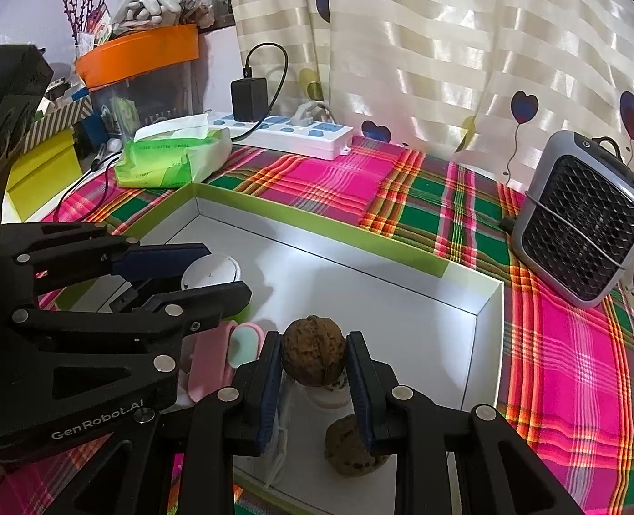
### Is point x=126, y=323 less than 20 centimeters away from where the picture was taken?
Yep.

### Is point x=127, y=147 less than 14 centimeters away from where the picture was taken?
Nope.

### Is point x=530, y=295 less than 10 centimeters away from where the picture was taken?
Nope.

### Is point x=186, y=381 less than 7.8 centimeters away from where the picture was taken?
Nope.

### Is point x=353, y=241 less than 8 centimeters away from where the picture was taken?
Nope.

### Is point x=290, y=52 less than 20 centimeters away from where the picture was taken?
Nope.

